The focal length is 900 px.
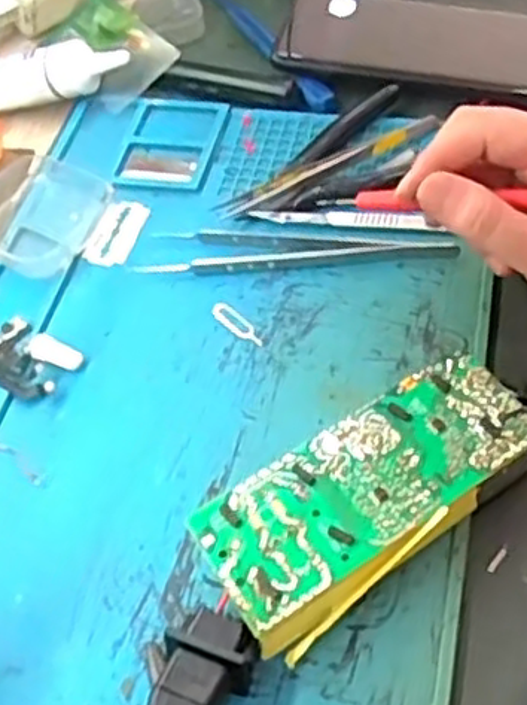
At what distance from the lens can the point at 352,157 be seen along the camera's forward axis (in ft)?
1.540

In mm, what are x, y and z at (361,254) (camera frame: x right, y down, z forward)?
(49, -49, 437)

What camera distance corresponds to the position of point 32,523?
38.8cm

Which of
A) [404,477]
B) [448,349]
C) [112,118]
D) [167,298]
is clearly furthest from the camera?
[112,118]

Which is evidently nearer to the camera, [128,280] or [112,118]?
[128,280]

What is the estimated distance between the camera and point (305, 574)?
329 millimetres

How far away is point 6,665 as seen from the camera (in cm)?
35.6

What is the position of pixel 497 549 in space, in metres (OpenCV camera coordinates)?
(0.093, 0.077, 0.347)

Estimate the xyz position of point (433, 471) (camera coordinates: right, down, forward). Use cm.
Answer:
(6.6, 4.6, 34.3)

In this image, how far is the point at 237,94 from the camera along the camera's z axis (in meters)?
0.519

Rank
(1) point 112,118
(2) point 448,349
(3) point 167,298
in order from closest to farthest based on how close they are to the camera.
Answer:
1. (2) point 448,349
2. (3) point 167,298
3. (1) point 112,118

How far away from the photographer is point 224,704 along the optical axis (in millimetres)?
331

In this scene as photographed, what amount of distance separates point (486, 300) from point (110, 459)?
18.1 centimetres

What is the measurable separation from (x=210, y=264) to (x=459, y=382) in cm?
14.6

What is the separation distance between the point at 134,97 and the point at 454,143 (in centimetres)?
23.3

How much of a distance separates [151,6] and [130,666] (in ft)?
1.399

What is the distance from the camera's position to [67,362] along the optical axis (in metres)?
0.428

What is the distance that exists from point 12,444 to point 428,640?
19.7 cm

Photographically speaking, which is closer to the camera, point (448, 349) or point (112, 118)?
point (448, 349)

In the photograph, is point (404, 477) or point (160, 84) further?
point (160, 84)

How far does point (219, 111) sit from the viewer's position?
0.517 m

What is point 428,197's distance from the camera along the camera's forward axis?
36.1 centimetres

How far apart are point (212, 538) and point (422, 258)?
0.173m
